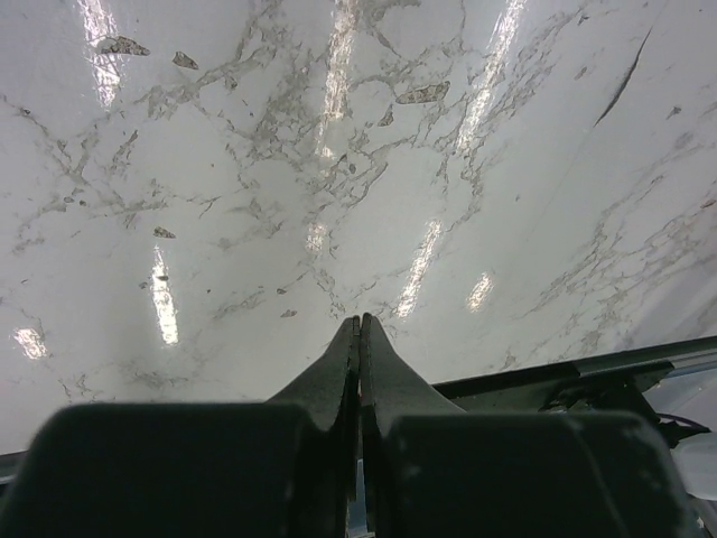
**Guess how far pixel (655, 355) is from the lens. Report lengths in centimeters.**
around 57.3 cm

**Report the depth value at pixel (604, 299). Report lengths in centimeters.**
around 42.0 cm

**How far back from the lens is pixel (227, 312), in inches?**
around 11.2 in

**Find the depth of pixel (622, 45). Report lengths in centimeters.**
around 21.9 cm

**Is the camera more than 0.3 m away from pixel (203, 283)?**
no

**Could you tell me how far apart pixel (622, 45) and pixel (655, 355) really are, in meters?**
around 0.490 m

